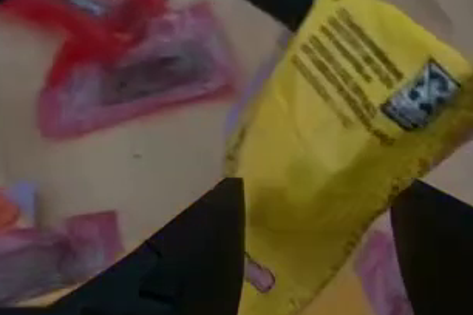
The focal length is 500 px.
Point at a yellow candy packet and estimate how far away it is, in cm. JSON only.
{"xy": [374, 101], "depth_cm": 9.2}
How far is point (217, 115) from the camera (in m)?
0.28
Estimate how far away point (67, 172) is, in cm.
26.0
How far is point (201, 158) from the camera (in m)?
0.27
